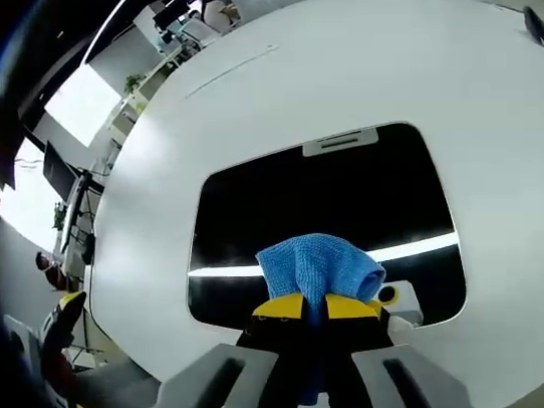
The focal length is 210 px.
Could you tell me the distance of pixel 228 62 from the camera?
0.454 meters

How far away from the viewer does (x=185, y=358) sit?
0.540 ft

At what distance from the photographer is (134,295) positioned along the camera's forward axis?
0.798ft

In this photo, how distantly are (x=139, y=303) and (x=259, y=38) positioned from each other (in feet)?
2.158

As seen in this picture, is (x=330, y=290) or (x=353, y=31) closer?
(x=330, y=290)

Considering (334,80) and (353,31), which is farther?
(353,31)

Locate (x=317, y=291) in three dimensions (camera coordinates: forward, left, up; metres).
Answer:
(0.103, -0.023, -0.047)

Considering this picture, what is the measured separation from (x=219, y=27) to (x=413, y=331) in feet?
8.127

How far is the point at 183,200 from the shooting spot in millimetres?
261

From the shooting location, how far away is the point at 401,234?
12.0 cm

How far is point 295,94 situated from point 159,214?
0.826 feet

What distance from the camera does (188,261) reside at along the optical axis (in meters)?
0.211

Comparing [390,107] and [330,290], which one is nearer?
[330,290]

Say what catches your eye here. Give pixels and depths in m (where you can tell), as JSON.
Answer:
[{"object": "blue cloth", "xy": [318, 268], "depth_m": 0.109}, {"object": "mirror", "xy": [322, 192]}, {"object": "white table", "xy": [492, 96]}]

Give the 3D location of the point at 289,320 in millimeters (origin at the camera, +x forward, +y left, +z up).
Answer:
(83, -6, -51)

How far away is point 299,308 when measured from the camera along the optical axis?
9.2cm

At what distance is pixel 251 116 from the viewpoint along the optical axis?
0.878ft

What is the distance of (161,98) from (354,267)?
884 mm
